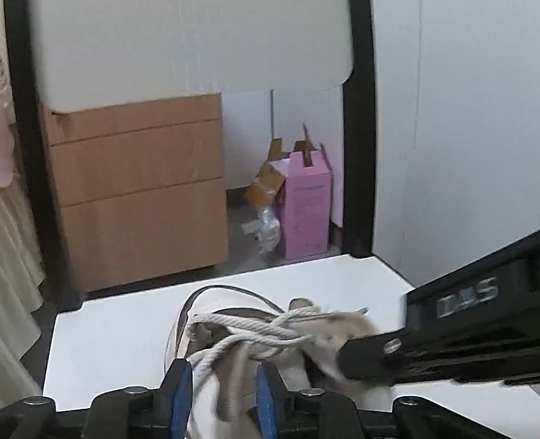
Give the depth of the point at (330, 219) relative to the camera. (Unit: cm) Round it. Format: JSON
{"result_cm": 147}
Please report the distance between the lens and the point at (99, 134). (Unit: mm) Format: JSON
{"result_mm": 1230}
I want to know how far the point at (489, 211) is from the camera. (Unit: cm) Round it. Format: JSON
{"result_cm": 81}
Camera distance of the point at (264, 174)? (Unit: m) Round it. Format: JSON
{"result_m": 1.55}
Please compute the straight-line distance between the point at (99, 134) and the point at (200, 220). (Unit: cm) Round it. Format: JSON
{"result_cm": 41}
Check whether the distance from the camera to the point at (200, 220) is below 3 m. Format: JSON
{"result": true}
